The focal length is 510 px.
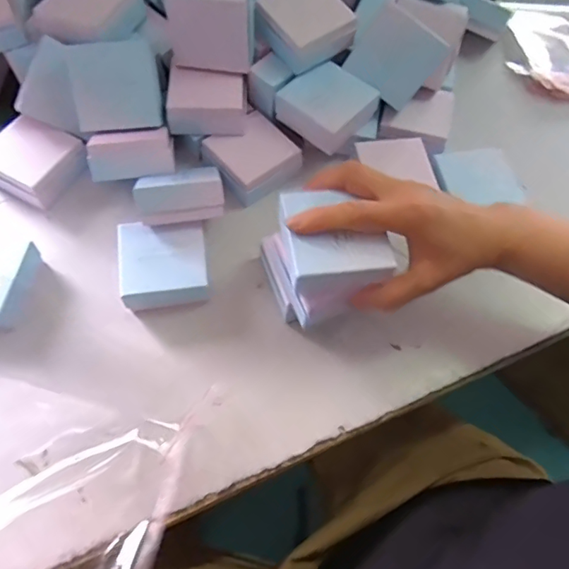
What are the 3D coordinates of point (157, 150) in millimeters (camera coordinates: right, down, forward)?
(-118, -125, 479)

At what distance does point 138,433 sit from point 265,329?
0.449 feet

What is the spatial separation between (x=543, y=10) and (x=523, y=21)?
0.084 ft

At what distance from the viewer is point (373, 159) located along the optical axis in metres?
0.516

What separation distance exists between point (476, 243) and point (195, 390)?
0.251 m

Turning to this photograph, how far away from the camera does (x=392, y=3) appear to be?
51.4cm

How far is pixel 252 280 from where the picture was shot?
1.576 feet

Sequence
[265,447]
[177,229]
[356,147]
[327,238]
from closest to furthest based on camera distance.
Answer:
[327,238]
[265,447]
[177,229]
[356,147]

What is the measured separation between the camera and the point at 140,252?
0.454 meters

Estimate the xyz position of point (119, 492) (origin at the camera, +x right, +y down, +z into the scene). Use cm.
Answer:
(-12.5, 15.8, 39.2)

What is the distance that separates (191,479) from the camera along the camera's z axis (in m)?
0.398

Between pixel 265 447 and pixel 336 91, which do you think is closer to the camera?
pixel 265 447

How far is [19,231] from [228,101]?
0.793 feet

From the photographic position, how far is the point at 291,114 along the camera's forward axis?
20.03 inches

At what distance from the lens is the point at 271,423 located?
42.5cm

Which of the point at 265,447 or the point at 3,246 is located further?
the point at 3,246

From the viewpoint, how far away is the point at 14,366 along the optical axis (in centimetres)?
43.8

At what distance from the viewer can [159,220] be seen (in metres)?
0.454

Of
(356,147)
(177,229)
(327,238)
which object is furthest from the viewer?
(356,147)

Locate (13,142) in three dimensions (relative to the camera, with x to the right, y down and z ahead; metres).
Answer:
(-0.270, -0.141, 0.512)

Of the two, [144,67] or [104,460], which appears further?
[144,67]

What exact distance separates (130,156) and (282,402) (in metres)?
0.263

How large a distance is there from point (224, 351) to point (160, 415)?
0.076 meters
